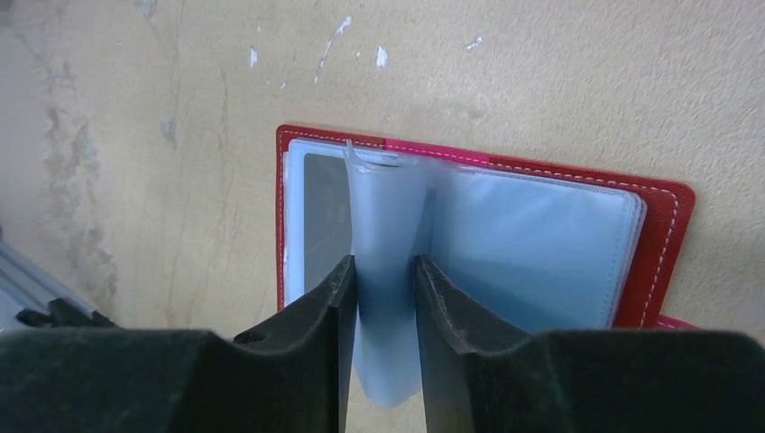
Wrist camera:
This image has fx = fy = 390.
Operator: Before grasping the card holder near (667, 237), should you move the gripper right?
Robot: yes
